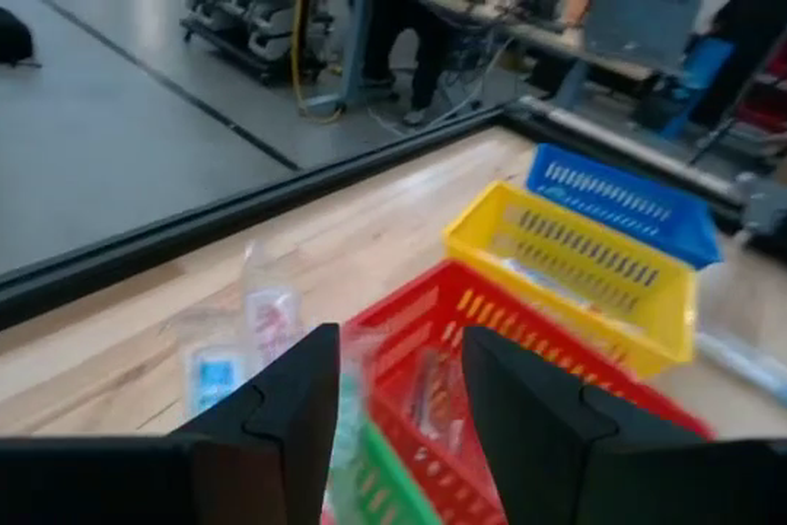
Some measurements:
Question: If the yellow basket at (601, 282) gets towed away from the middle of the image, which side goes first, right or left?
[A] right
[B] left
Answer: [A] right

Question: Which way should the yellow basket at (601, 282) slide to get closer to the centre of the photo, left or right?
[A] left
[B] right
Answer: [A] left

